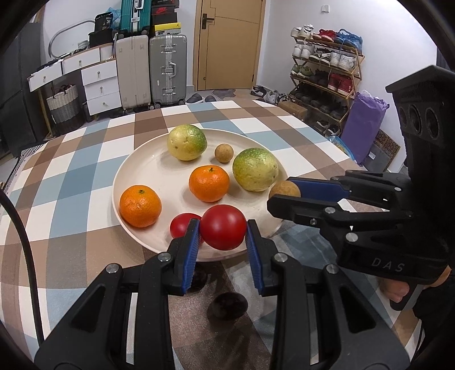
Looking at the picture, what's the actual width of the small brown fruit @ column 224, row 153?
About 0.029 m

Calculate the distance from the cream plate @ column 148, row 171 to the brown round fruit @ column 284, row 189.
About 0.187 m

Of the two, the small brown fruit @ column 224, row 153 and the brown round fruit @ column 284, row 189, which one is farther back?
The small brown fruit

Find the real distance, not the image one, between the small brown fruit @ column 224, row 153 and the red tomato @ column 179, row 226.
About 0.137 m

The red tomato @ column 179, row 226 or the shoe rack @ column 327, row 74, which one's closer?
The red tomato

